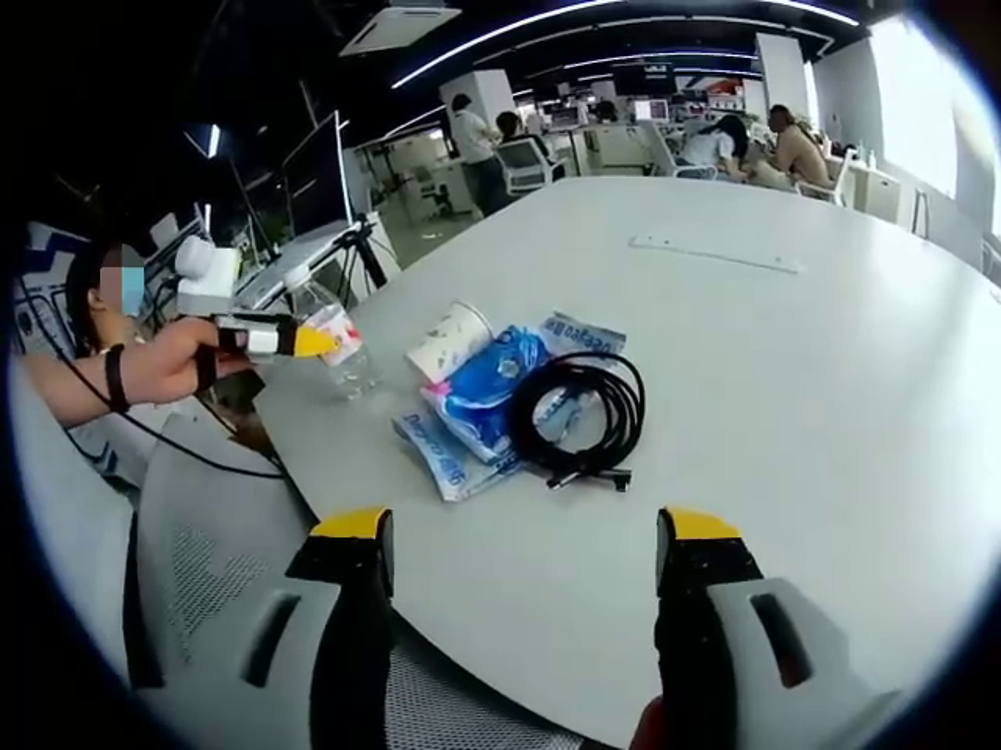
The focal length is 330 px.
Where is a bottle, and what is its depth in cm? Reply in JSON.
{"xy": [318, 308], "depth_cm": 29.6}
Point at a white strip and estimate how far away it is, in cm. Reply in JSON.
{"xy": [435, 110], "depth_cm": 397.4}
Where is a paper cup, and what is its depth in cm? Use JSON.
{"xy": [463, 332], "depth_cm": 32.4}
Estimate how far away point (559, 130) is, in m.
2.874
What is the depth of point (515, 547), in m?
0.201
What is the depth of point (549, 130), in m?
2.919
